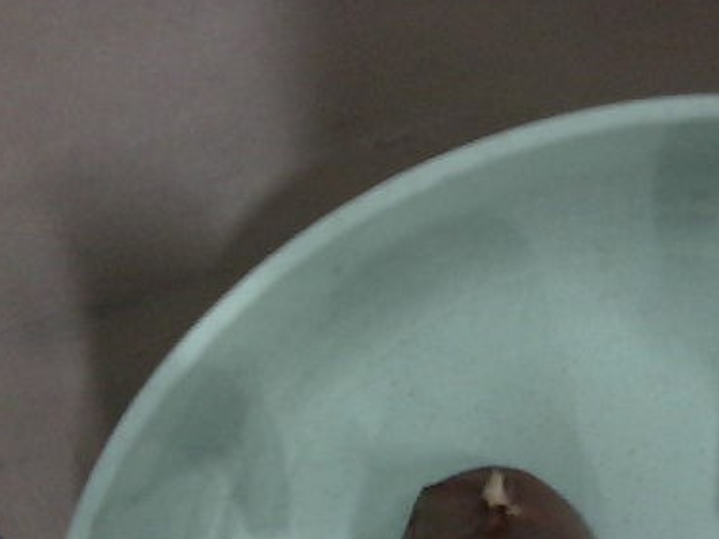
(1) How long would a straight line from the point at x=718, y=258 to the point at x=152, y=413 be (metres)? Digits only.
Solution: 0.094
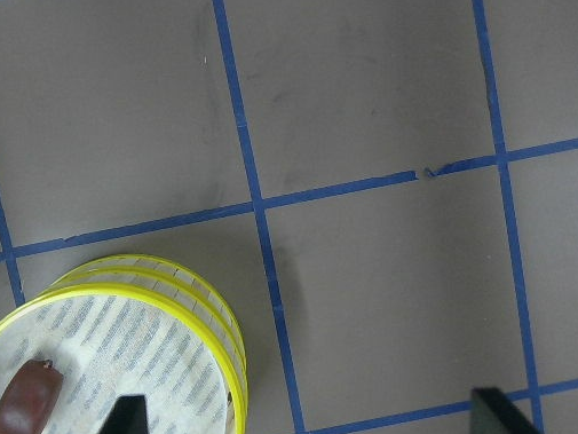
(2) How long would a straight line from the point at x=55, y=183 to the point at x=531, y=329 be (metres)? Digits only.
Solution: 0.486
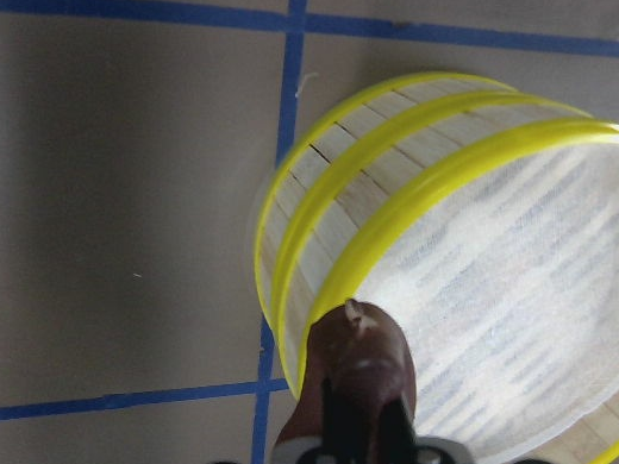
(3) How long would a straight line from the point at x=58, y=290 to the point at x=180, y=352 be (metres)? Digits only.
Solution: 0.084
